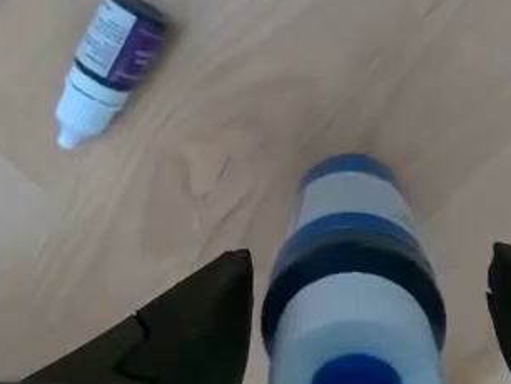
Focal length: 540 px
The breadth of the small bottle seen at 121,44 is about 0.7 inches.
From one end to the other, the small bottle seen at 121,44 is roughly 2.0 inches.
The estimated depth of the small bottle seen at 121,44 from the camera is 6.0 inches.
